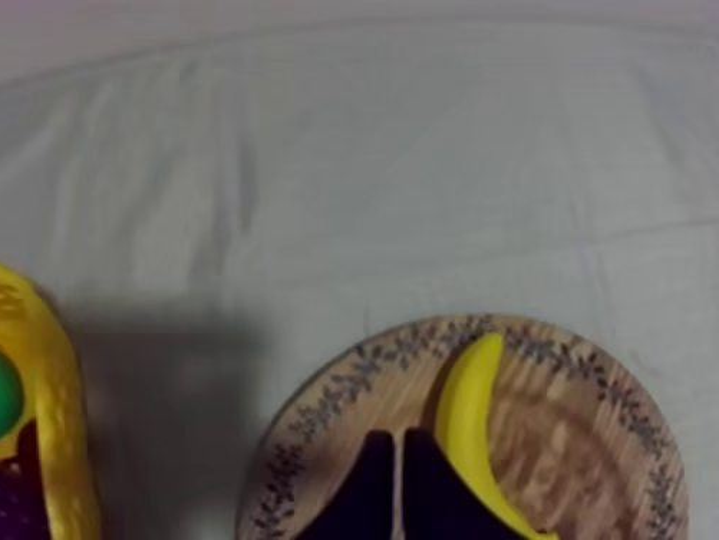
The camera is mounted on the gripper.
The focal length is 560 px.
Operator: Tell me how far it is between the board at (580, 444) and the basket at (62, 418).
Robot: 35.1 centimetres
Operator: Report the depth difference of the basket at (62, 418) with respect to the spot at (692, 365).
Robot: -13.7 centimetres
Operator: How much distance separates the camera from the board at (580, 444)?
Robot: 37.8 centimetres
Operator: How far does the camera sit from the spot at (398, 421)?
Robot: 37.8 centimetres
